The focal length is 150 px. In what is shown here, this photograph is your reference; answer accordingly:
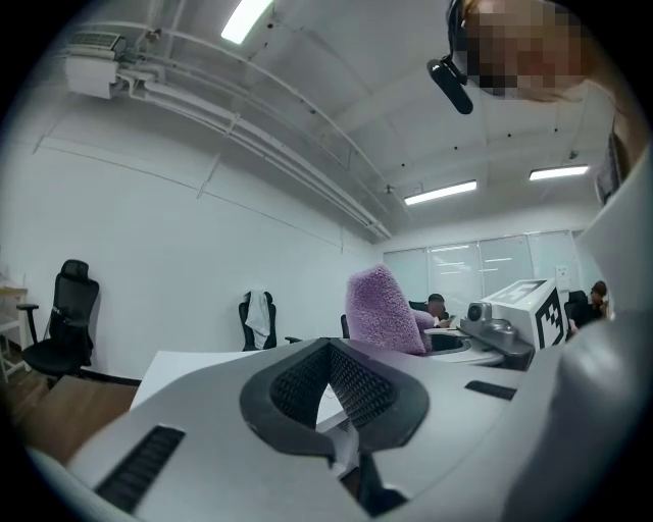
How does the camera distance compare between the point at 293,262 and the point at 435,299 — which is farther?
the point at 293,262

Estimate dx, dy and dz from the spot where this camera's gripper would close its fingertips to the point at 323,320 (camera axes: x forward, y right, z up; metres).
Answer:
(2.412, -0.049, -0.914)

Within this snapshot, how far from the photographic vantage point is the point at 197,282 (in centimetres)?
130.8

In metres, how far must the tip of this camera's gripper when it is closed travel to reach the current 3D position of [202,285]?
1.795

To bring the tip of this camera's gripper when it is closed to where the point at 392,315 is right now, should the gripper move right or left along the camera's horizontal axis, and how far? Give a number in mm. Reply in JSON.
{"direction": "right", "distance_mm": 41}

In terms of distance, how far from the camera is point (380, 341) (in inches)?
4.26

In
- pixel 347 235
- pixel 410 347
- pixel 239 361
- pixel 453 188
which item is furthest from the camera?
pixel 347 235

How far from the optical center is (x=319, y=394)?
88 millimetres

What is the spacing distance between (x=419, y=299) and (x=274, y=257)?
3.068 meters

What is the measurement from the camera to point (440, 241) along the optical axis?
2970mm

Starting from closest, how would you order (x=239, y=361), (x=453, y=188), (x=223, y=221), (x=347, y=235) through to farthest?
(x=239, y=361) < (x=223, y=221) < (x=453, y=188) < (x=347, y=235)

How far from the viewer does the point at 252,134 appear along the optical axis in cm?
135.7

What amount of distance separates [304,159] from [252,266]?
1497mm

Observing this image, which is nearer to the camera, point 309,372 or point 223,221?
point 309,372

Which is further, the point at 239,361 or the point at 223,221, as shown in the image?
the point at 223,221

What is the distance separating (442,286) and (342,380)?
144.52 inches

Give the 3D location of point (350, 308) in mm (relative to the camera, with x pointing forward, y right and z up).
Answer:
(126, 20, -38)

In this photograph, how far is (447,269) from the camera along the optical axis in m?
2.788

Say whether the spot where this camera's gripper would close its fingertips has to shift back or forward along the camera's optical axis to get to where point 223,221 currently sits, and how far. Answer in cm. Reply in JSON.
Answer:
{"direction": "forward", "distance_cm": 146.3}

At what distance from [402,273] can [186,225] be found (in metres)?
3.975

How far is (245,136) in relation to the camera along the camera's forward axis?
1.320 metres

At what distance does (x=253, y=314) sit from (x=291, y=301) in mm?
643

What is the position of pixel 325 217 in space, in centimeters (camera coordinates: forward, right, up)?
(286.8, -0.8, 88.1)

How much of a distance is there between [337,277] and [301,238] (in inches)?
40.46

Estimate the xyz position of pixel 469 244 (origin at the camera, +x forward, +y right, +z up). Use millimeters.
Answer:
(2537, 3006, 412)

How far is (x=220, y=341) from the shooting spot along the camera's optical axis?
4.539ft

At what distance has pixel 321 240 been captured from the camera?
2.720 meters
